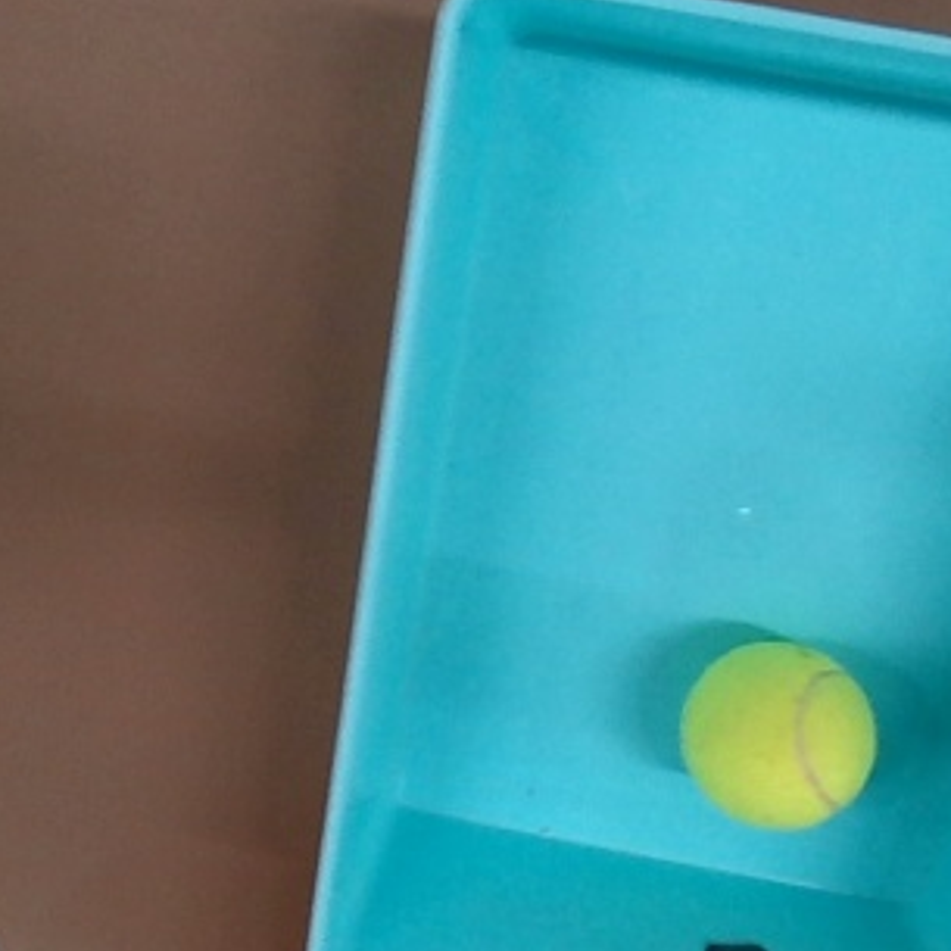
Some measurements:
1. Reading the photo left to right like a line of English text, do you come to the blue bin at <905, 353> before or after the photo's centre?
After.
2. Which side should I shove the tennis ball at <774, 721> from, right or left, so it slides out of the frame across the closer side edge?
Left.
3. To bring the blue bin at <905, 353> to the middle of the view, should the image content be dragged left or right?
Left.
